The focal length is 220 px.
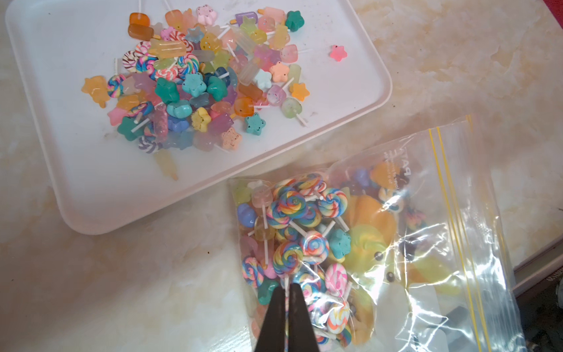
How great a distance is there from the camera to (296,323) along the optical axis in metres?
0.073

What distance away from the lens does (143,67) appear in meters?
0.235

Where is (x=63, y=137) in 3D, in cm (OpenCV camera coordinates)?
(-22.4, -3.7, 22.8)

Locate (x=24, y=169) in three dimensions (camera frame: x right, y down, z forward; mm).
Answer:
(-253, -7, 220)

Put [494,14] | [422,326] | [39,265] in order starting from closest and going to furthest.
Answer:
[422,326]
[39,265]
[494,14]

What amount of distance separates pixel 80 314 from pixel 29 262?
66 millimetres

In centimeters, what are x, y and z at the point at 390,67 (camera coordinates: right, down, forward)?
(14.6, -13.7, 29.5)

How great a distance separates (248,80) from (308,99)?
7.5cm

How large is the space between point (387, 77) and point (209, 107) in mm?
221

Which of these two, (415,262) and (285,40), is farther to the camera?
(285,40)

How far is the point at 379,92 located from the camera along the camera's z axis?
28.2 cm

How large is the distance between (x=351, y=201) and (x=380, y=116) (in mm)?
132

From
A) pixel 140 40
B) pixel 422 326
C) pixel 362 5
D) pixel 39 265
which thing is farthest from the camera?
pixel 362 5

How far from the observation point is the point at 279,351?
64 mm

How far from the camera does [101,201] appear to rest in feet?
0.732

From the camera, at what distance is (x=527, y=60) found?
32.8 centimetres

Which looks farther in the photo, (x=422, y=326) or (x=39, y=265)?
(x=39, y=265)

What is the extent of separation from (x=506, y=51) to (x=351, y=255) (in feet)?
1.261

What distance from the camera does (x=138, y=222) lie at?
22.5 centimetres

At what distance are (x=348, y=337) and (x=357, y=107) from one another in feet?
0.746

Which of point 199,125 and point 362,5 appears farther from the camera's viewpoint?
point 362,5

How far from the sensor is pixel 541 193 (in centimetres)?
29.0

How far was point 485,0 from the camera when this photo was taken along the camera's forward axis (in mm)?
339
